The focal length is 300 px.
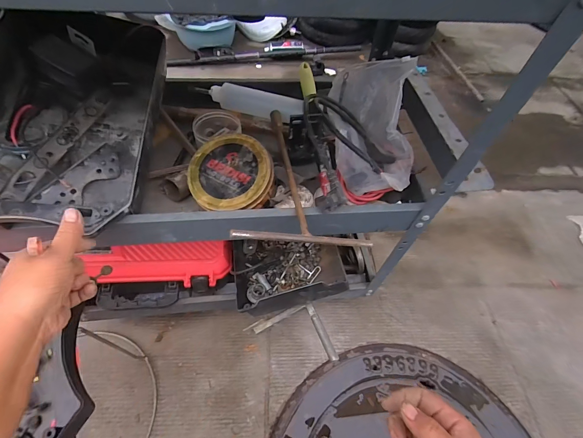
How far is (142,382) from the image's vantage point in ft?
2.145

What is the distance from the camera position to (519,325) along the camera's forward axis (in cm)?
82.5

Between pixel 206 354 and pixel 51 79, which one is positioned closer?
pixel 51 79

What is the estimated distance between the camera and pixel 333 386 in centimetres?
68.5

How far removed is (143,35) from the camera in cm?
48.6

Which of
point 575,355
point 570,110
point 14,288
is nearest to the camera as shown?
point 14,288

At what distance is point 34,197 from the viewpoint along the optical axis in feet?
1.317

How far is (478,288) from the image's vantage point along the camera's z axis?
0.876 meters

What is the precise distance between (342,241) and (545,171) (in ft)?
4.125

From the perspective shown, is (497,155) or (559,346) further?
(497,155)

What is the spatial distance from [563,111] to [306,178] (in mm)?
1626

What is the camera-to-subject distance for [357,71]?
0.530 metres

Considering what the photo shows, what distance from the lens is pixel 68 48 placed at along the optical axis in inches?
18.17

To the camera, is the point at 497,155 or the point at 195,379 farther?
the point at 497,155

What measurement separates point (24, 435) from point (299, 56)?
5.313 feet

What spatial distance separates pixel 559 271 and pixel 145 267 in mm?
1153

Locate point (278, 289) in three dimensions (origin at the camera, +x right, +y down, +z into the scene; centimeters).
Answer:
(-2.7, 14.7, 62.0)

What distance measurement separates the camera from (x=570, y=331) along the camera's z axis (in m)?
0.820

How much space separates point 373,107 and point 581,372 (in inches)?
34.72

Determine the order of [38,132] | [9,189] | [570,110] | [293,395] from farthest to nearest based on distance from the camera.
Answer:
[570,110]
[293,395]
[38,132]
[9,189]

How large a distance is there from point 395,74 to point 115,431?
0.859 metres

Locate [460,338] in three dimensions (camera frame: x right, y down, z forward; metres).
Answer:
(0.437, 0.311, 0.773)

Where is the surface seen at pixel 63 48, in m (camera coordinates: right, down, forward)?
(-0.350, -0.262, 0.459)
